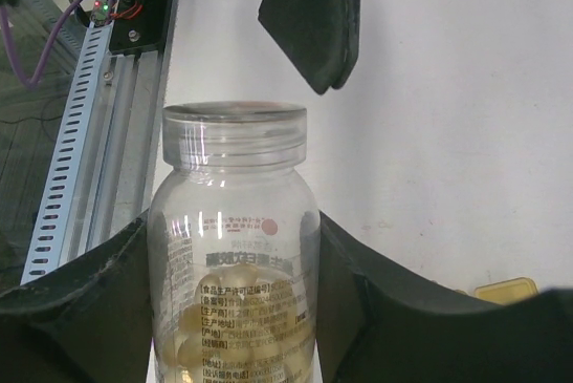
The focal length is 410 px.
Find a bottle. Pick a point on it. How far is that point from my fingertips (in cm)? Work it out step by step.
Where the fingertips would meet: at (235, 218), depth ≈ 14.9 cm
Bottle: at (234, 219), depth ≈ 9.8 cm
Forward = object depth - fingertip depth = 9.8 - 14.9 = -5.1 cm
Right of the fingertips ≈ 0.0 cm
Down from the fingertips ≈ -0.6 cm
Distance = √(forward² + right² + down²) = √((-5.1)² + 0.0² + (-0.6)²) = 5.1 cm
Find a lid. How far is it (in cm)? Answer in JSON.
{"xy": [208, 134], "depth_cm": 9.5}
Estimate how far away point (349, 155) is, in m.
0.346
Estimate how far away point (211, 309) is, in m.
0.099
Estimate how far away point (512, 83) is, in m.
0.334
